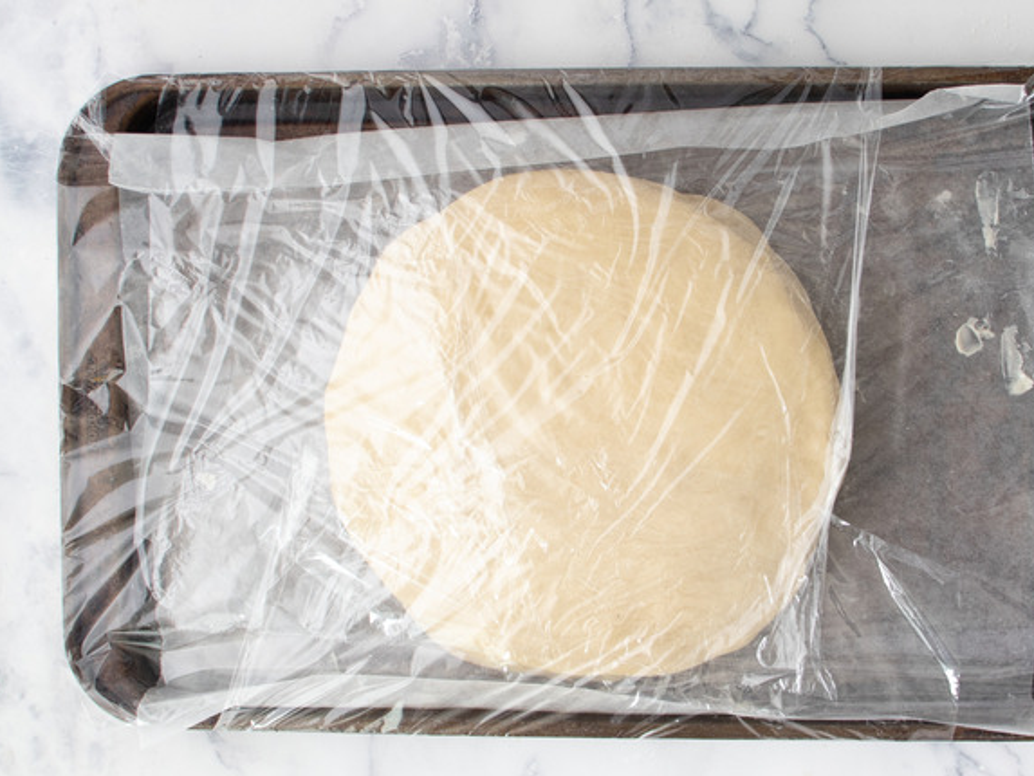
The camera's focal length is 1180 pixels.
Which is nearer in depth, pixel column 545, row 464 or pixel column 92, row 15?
pixel column 545, row 464
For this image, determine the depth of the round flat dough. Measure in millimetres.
445 millimeters
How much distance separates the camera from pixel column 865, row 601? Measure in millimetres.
489 millimeters
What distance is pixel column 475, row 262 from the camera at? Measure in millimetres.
450 millimeters
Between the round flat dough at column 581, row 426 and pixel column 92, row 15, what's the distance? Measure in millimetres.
293 millimeters
